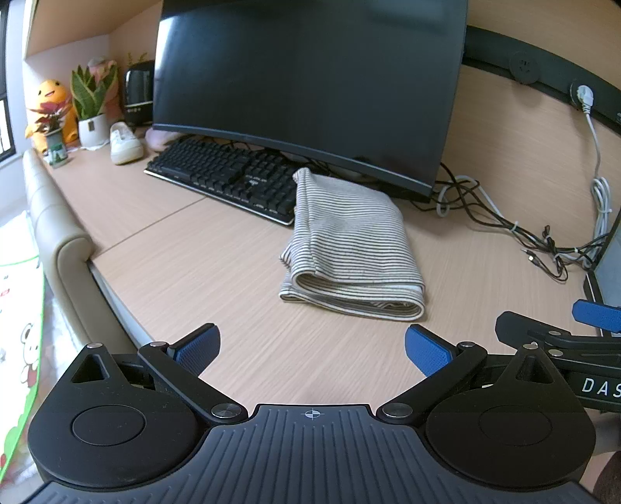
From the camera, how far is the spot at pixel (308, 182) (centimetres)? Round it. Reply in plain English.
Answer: Relative to the camera, the spot at pixel (308, 182) sits at a depth of 36cm.
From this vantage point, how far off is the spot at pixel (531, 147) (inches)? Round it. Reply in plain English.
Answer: The spot at pixel (531, 147) lies at roughly 16in from the camera.
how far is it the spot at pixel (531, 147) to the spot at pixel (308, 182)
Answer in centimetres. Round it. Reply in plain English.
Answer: As the crow flies, the spot at pixel (531, 147) to the spot at pixel (308, 182) is 44cm.
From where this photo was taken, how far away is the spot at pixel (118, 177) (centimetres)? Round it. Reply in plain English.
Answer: In camera coordinates, the spot at pixel (118, 177) has a depth of 59cm.
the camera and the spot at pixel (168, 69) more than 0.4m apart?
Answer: yes
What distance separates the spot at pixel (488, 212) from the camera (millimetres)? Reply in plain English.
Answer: Relative to the camera, the spot at pixel (488, 212) sits at a depth of 462mm.
